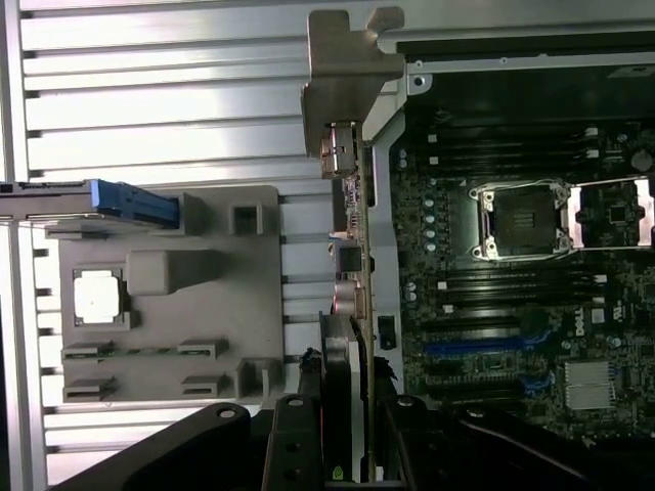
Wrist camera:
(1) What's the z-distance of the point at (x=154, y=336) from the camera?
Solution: 0.396 metres.
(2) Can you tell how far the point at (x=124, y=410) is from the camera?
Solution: 0.404 metres.
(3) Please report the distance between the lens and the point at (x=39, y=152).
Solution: 0.402 metres.
